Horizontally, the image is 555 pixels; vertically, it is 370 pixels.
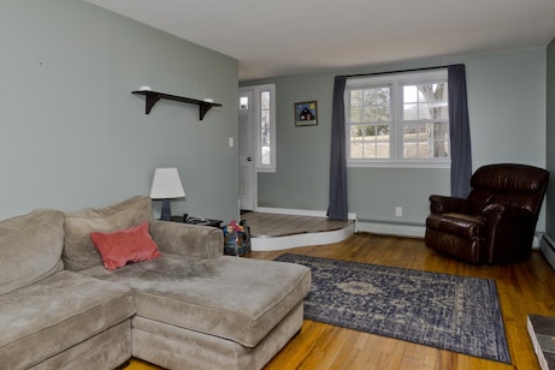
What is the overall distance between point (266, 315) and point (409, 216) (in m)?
3.96

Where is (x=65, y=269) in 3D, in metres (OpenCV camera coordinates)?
(-1.40, 0.56, 2.54)

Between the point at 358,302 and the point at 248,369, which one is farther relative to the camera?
the point at 358,302

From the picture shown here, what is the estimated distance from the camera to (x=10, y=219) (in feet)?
7.79

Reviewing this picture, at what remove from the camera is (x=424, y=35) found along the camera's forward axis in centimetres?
400

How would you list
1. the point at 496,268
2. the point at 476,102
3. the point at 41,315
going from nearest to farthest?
the point at 41,315, the point at 496,268, the point at 476,102

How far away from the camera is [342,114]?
5.69m

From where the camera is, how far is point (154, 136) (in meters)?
3.59

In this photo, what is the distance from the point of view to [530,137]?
15.7 ft

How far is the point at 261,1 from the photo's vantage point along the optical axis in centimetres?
297

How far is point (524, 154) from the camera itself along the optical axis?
15.9 ft

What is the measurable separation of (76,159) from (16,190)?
1.60 ft

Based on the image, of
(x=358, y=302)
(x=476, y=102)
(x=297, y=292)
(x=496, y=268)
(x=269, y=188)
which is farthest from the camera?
(x=269, y=188)

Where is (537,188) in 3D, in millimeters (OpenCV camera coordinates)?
(2738, 20, 4263)

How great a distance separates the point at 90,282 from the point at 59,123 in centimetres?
123

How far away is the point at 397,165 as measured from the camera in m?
5.53

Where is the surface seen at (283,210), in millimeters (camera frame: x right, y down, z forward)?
(87, 404, 6284)

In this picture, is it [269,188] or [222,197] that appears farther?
[269,188]

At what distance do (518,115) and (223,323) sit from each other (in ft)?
14.9

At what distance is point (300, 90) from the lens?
6007 mm

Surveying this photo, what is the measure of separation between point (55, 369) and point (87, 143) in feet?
5.50

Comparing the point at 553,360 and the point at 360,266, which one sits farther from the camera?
the point at 360,266

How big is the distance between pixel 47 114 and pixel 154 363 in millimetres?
1820
